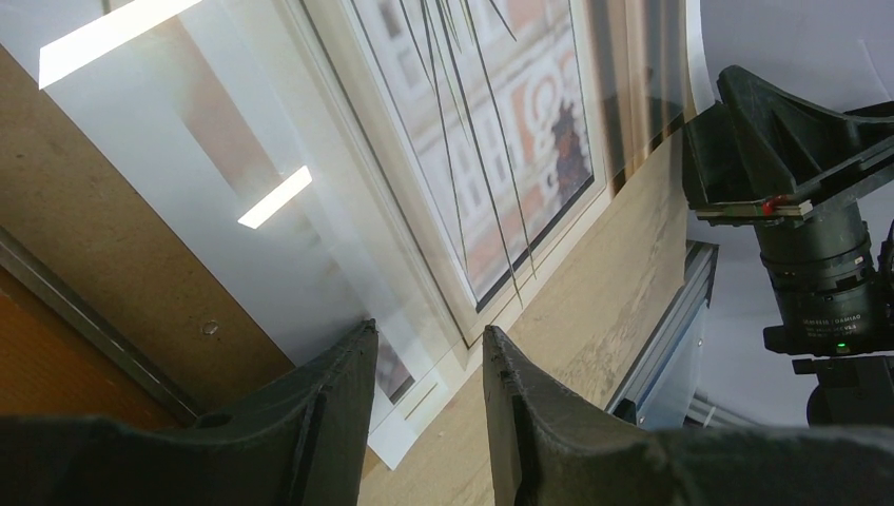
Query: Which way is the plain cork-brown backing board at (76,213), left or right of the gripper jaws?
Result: Left
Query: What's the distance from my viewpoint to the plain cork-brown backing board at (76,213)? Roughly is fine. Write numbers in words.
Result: Nine centimetres
